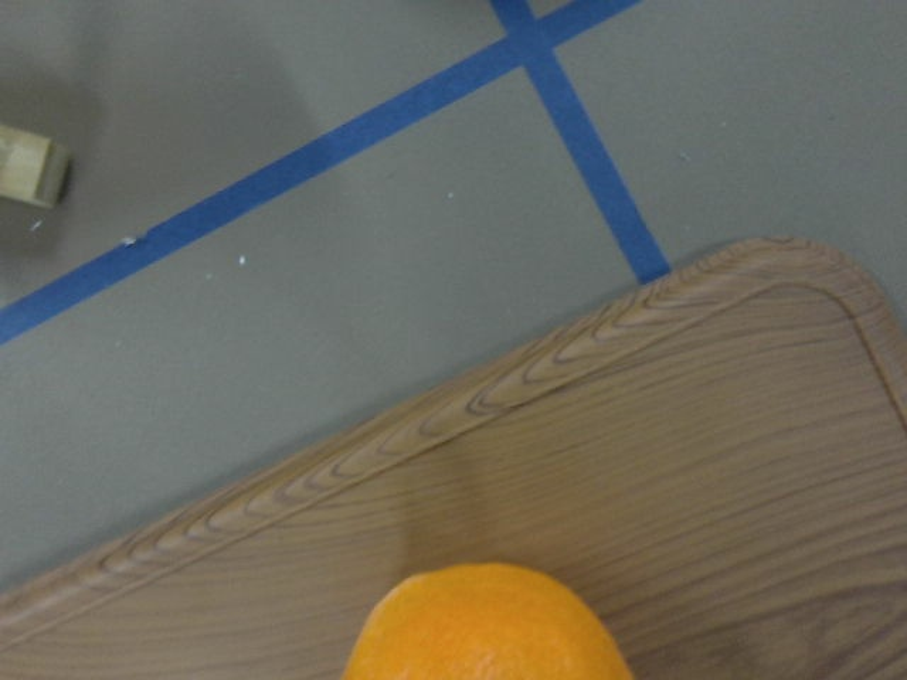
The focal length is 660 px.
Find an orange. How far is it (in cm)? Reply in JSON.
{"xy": [464, 622], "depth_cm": 13.7}
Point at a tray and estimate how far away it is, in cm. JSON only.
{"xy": [690, 454], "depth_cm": 17.8}
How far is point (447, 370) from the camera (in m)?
0.196
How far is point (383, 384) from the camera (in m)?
0.197
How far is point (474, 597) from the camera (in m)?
0.144
